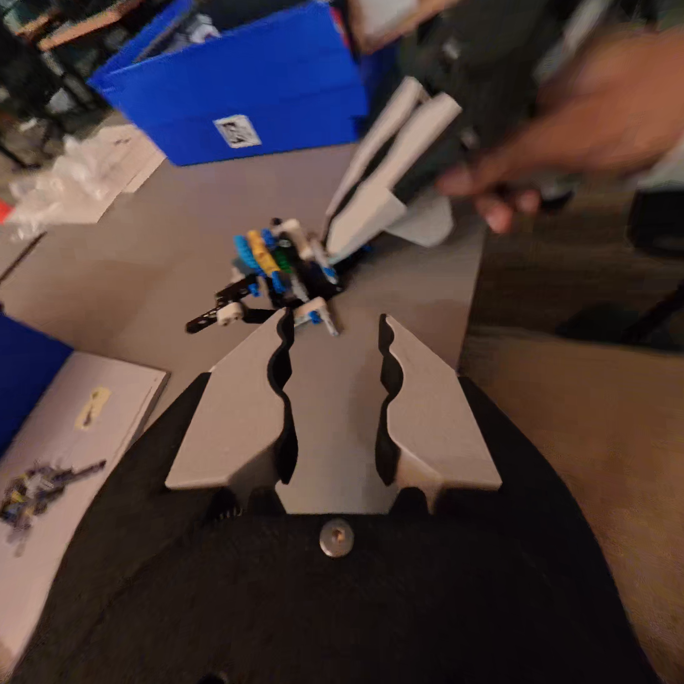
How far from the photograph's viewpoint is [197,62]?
10.04 inches

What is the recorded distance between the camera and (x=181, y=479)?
0.207 ft

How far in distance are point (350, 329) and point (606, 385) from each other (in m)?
0.157

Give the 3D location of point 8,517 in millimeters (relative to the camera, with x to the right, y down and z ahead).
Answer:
(-239, 126, 206)

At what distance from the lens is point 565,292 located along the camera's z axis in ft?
2.839

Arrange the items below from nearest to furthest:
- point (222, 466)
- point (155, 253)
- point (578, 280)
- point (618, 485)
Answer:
point (222, 466) < point (618, 485) < point (155, 253) < point (578, 280)

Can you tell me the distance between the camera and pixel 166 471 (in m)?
0.064

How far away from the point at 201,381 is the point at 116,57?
44.9cm

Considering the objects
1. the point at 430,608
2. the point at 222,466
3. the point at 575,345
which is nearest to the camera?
the point at 430,608

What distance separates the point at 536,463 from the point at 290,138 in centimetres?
35.6

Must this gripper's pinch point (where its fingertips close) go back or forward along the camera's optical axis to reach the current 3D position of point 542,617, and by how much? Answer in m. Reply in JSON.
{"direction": "back", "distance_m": 0.111}

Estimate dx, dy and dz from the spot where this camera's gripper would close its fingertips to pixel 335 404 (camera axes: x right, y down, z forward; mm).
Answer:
(-4, 52, 22)

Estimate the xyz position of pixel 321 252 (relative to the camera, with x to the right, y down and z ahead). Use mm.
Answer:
(-13, -56, 180)

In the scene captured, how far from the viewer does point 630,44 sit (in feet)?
0.389

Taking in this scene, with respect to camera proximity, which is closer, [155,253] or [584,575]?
[584,575]

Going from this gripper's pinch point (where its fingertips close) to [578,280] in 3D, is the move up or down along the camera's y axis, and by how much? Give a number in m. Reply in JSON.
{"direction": "up", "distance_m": 0.171}

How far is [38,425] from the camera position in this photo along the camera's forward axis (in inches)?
9.41

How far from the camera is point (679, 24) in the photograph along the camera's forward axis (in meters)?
1.245

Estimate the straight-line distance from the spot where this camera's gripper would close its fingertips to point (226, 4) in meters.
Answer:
0.317

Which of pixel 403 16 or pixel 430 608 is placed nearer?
pixel 430 608

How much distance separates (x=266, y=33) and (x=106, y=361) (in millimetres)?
295

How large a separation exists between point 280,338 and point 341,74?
0.833ft

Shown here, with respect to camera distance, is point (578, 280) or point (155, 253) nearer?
point (155, 253)

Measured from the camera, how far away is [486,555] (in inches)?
1.89

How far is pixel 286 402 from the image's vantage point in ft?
0.269

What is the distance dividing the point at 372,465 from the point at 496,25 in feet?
0.643

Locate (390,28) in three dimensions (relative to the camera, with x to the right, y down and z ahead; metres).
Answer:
(0.042, -0.266, 0.244)
